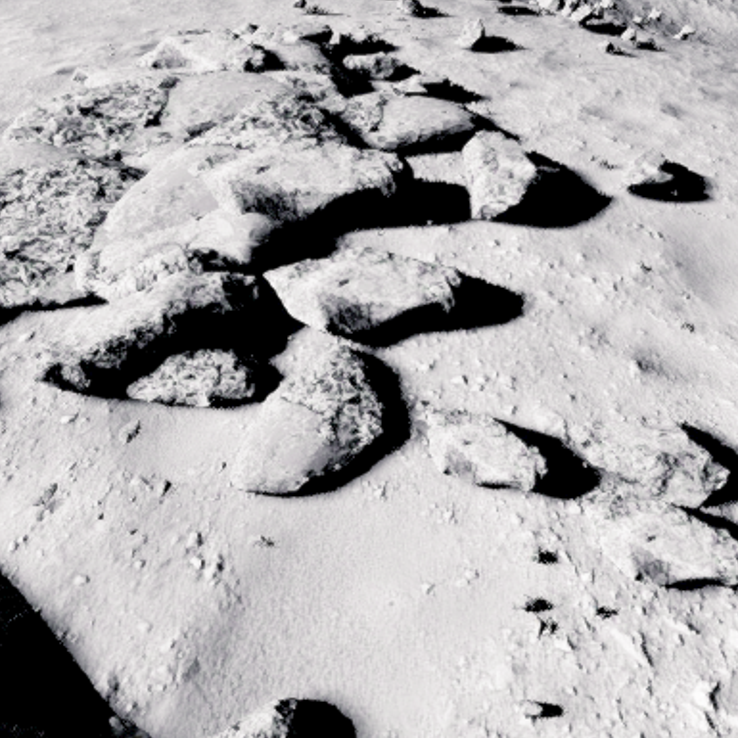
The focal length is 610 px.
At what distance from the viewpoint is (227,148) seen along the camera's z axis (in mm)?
5633

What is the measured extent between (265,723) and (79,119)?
20.3ft

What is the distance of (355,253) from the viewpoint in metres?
4.26

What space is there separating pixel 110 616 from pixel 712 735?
2.59m

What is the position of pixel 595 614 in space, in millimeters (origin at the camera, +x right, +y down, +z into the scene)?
(993, 1065, 2622)

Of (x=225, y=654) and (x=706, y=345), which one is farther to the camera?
(x=706, y=345)

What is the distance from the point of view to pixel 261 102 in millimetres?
6301

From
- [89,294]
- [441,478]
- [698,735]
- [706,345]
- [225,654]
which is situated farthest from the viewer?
[89,294]

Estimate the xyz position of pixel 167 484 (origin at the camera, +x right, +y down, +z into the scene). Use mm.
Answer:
(-1046, 602, 3447)

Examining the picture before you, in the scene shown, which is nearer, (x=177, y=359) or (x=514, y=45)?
(x=177, y=359)

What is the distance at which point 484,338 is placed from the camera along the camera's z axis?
403 centimetres

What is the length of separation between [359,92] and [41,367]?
221 inches

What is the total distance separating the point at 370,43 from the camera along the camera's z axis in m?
9.62

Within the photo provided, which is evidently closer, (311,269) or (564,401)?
(564,401)

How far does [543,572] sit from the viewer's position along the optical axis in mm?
2841

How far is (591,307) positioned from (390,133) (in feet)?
10.4

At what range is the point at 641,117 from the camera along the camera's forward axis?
7042 millimetres

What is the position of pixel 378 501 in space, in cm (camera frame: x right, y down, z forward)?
(7, 68, 323)

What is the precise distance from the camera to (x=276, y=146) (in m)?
5.27

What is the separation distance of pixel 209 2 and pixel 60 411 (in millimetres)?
10570

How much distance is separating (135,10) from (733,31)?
193ft

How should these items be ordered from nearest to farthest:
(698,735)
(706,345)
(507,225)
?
1. (698,735)
2. (706,345)
3. (507,225)

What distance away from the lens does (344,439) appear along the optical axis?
3.39 meters
